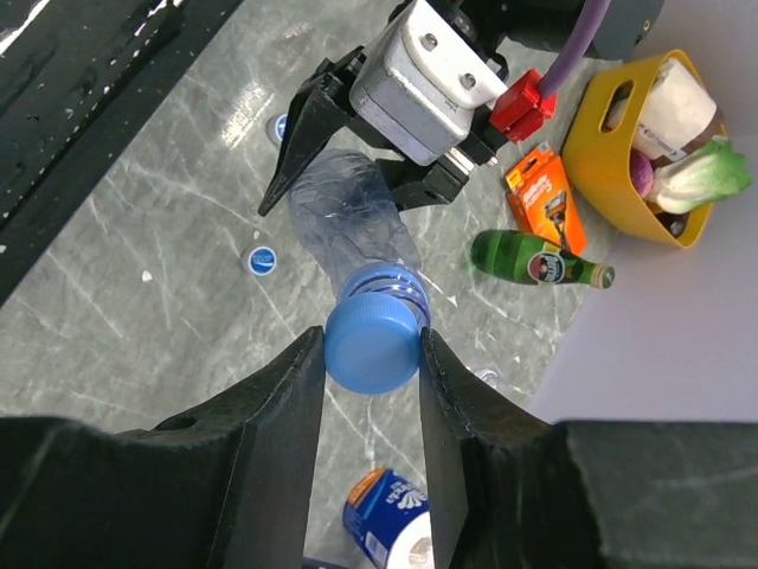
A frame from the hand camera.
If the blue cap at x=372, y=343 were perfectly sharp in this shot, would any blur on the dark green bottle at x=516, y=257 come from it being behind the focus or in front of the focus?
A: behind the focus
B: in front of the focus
A
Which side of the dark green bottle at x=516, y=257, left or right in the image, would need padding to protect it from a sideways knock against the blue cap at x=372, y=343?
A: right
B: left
B
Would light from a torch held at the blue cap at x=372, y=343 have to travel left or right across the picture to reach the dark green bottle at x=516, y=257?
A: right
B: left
A
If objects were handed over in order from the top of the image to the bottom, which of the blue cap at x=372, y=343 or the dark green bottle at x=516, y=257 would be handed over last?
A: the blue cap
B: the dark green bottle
A
